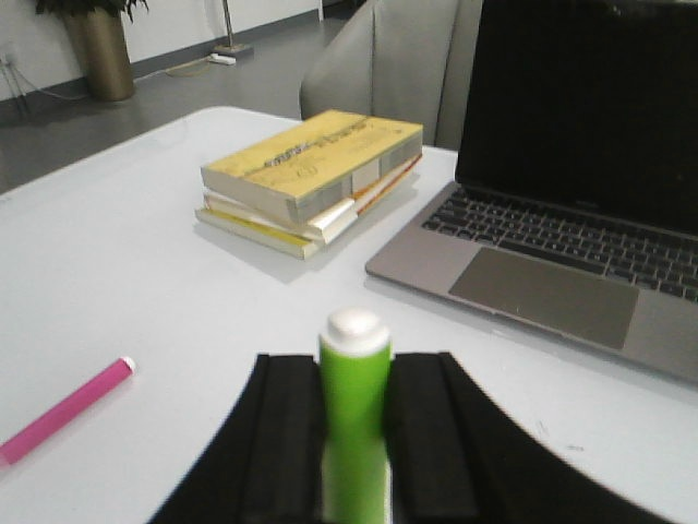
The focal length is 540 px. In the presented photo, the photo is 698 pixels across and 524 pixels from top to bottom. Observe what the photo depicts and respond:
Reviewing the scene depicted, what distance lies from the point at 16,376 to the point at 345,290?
265mm

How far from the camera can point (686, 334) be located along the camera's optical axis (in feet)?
1.340

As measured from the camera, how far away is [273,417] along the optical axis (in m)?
0.091

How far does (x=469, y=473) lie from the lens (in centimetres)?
8.3

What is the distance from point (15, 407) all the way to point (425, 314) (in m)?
0.314

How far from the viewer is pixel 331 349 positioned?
10.4 cm

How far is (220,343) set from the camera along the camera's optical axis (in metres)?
0.431

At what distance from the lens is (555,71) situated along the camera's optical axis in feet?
1.755

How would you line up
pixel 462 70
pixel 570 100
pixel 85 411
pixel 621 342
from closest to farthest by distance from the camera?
pixel 85 411
pixel 621 342
pixel 570 100
pixel 462 70

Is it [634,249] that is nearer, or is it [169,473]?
[169,473]

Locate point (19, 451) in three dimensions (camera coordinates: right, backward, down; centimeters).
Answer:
(-20.5, -34.0, 12.7)

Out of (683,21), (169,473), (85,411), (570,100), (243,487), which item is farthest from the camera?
(570,100)

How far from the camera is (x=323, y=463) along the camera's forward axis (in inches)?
4.55

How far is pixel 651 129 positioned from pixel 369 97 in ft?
1.956

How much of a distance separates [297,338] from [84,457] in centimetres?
16.6

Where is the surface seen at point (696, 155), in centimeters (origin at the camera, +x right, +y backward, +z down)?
(32.3, -49.8, -8.6)

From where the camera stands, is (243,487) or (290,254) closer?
(243,487)

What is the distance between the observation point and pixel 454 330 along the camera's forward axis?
43.3 centimetres

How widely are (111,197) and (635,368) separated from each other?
0.576m

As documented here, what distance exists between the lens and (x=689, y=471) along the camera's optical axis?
0.325 meters

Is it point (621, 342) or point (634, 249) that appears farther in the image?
point (634, 249)

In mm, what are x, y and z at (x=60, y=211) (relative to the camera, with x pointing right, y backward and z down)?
(-331, -628, -44)

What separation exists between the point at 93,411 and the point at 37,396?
4.8 centimetres
